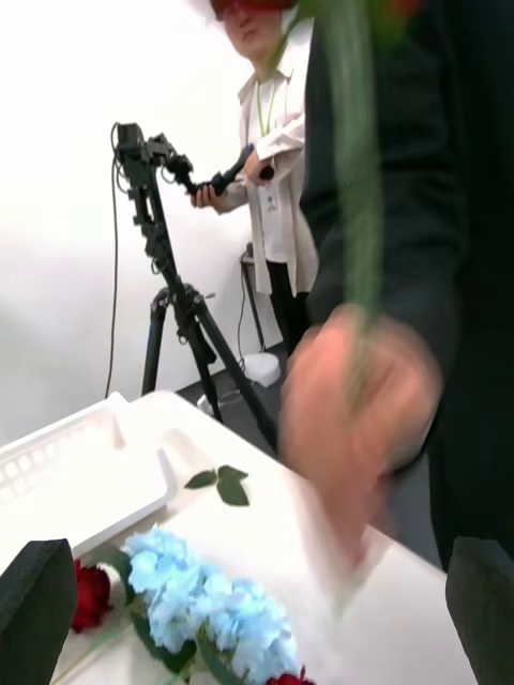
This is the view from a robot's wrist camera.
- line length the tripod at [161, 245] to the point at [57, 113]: 1.1 metres
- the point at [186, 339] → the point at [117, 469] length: 0.5 metres
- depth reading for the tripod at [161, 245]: 1.1 metres
